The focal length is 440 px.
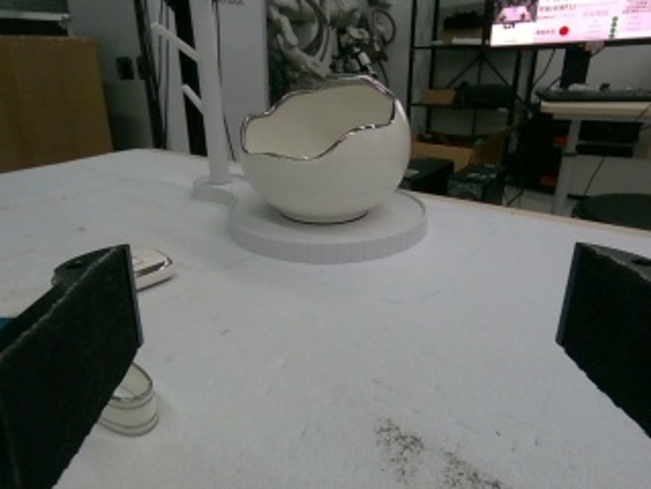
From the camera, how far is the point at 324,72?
3001mm

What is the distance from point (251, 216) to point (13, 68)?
6.343 ft

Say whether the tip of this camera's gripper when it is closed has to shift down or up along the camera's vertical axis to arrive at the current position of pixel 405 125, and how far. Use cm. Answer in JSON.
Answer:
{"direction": "up", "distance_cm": 9.3}

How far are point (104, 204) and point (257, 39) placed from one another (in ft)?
7.703

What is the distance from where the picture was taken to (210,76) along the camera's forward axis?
0.420 m

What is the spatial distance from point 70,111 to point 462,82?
249.4 centimetres

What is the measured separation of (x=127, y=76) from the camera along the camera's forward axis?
2.185m

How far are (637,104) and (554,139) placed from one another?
1.401 meters

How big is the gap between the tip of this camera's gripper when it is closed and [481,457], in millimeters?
100

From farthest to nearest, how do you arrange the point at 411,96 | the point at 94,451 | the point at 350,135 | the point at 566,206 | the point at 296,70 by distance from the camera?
the point at 411,96
the point at 296,70
the point at 566,206
the point at 350,135
the point at 94,451

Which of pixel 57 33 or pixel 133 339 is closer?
pixel 133 339

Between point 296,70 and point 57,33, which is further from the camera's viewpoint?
point 296,70

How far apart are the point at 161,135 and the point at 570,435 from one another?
6.169 ft

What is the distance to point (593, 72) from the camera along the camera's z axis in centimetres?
265.4

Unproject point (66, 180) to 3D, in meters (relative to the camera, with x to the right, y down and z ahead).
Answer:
(-0.332, -0.082, 0.546)

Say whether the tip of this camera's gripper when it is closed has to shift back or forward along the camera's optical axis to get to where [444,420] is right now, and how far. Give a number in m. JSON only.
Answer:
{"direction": "forward", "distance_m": 0.064}

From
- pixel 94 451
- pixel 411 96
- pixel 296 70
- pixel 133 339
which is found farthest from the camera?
pixel 411 96

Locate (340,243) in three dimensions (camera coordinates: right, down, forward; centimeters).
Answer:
(1.0, -0.1, 30.9)

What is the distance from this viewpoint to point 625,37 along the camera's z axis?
1.420 metres

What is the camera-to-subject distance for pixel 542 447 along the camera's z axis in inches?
6.48

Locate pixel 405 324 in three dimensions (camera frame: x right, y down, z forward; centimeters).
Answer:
(4.2, 4.3, 23.9)

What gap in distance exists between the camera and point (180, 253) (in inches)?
12.88

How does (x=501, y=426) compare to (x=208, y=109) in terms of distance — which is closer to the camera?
(x=501, y=426)

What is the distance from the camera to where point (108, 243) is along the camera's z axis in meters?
0.346

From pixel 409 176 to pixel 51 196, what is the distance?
4.625ft

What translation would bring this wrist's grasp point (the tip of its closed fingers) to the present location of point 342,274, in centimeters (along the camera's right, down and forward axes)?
(0.9, 1.3, 18.2)

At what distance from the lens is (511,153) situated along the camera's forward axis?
2.774 m
